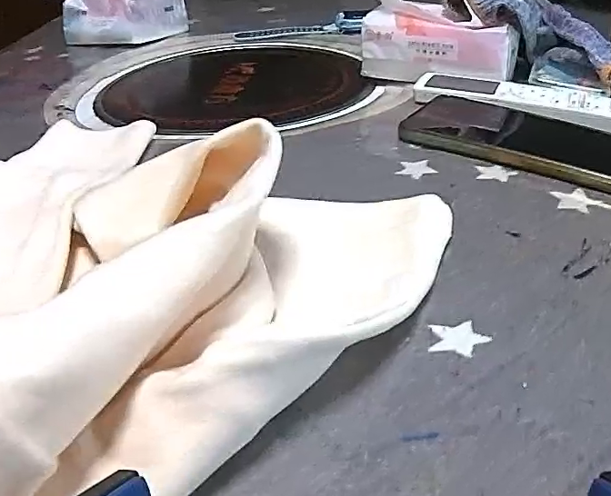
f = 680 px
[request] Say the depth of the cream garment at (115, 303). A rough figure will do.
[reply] 183 millimetres
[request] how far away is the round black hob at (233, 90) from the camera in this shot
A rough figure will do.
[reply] 537 millimetres
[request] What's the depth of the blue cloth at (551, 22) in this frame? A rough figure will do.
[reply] 521 millimetres
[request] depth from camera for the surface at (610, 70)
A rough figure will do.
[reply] 463 millimetres
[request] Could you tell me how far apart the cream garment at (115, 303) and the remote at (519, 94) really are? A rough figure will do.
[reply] 362 millimetres
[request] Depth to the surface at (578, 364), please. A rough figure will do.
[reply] 239 millimetres
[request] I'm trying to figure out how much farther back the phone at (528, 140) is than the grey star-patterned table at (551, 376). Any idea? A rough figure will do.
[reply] 161 millimetres
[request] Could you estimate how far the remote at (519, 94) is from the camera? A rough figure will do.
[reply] 455 millimetres
